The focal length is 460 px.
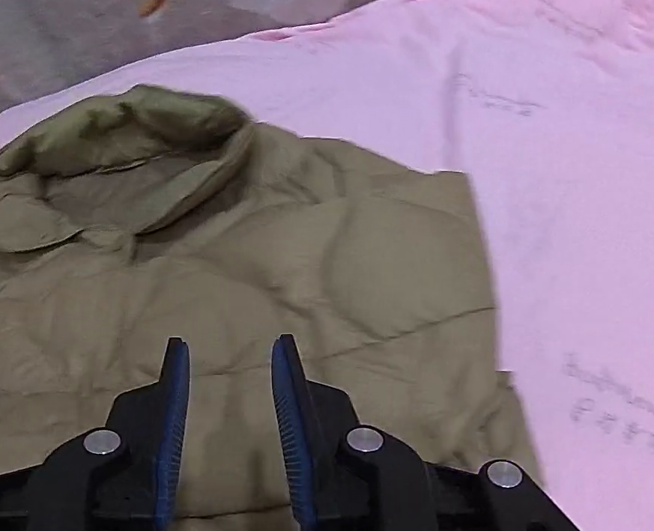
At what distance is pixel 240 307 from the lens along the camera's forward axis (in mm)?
205

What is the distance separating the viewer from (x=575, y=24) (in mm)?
410

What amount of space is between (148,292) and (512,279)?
18.4 centimetres

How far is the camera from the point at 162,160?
0.973 ft

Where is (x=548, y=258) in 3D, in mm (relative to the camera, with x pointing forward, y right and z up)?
(229, 120, 2)

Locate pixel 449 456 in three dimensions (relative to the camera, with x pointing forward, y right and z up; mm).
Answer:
(154, 47, -68)

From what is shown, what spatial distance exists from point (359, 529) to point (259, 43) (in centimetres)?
47.7

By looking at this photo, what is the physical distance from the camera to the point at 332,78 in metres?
0.38

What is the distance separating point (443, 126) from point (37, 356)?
0.30 meters

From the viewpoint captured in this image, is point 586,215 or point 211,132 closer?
point 586,215

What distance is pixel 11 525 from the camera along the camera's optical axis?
0.05 meters

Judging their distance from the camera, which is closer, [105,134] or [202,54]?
[105,134]

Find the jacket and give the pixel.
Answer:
[225,275]

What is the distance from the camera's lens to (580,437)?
0.16 meters

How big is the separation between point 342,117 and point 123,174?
6.61 inches

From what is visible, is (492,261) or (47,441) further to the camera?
(492,261)

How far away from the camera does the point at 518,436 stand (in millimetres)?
163

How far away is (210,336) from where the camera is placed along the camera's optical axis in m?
0.20
